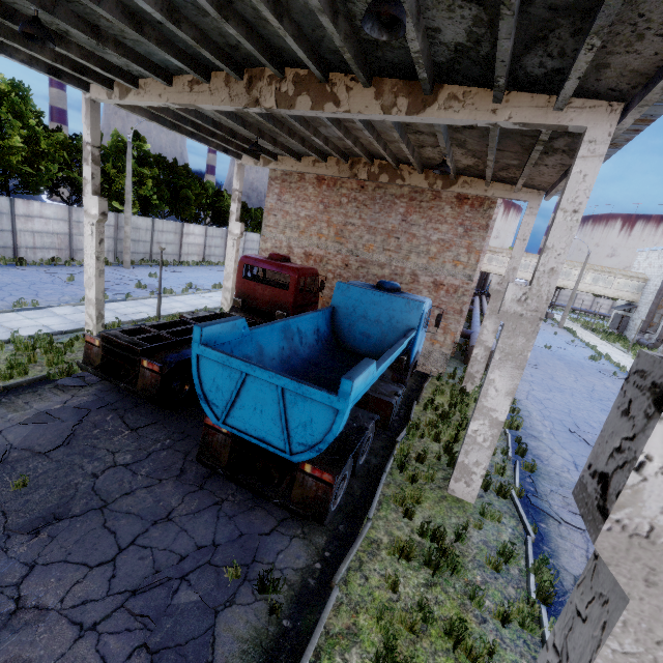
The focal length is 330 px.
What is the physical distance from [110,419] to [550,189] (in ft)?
47.5

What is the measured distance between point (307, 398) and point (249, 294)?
9.56 metres

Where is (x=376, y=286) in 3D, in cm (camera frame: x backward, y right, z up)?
(-1104, 150, 150)

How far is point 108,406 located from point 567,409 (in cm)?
1670

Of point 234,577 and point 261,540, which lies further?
point 261,540

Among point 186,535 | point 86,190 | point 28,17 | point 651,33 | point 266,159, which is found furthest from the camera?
point 266,159

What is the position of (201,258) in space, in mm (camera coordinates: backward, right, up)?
(-33188, -13016, 7312)

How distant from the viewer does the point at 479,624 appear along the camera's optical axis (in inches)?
195

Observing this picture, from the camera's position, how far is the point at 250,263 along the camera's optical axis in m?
13.3

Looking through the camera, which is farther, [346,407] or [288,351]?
[288,351]

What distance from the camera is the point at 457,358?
1830cm

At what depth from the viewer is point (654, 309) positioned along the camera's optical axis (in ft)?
116

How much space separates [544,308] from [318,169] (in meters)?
11.7

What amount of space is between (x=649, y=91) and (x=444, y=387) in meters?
10.9

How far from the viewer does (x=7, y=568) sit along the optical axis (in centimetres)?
449

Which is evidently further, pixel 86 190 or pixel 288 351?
pixel 86 190

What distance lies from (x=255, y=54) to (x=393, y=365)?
856cm

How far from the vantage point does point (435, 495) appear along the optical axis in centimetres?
746

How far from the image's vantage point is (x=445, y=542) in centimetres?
629

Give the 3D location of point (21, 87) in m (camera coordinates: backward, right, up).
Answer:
(-20.31, -19.01, 14.95)

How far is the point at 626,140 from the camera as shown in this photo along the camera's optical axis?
6672 millimetres

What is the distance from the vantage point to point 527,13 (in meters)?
4.14

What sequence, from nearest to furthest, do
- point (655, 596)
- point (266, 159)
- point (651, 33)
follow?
point (655, 596)
point (651, 33)
point (266, 159)
